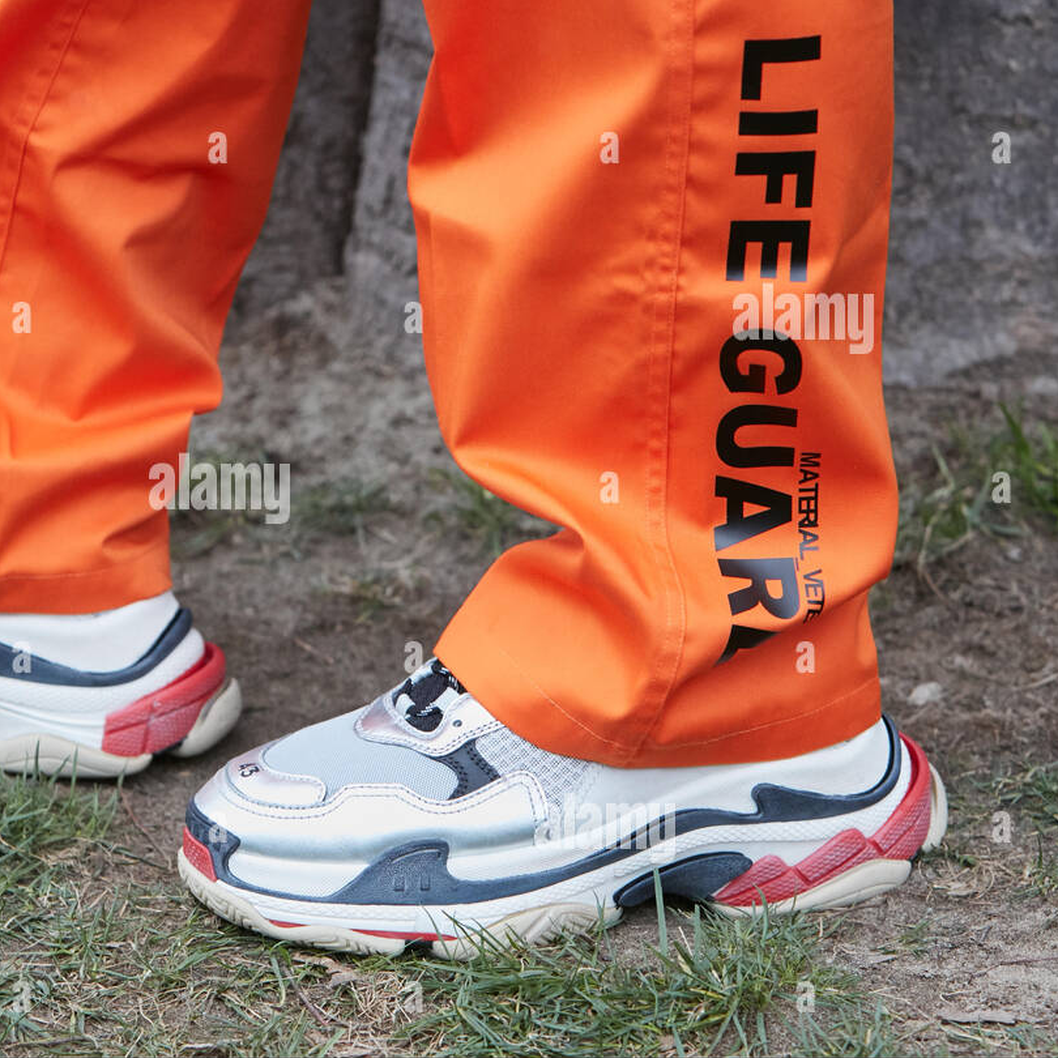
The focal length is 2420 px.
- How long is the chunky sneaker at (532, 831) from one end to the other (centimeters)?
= 31.9
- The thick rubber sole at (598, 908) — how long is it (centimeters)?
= 30.8
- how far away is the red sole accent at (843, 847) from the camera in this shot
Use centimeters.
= 102.8
